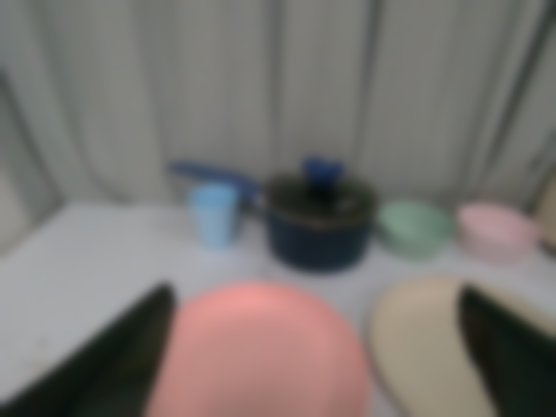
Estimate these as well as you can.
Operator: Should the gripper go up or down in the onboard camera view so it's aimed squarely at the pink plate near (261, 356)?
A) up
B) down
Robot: B
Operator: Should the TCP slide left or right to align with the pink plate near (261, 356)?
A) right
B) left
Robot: B
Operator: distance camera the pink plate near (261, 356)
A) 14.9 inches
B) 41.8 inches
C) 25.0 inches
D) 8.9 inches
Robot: A
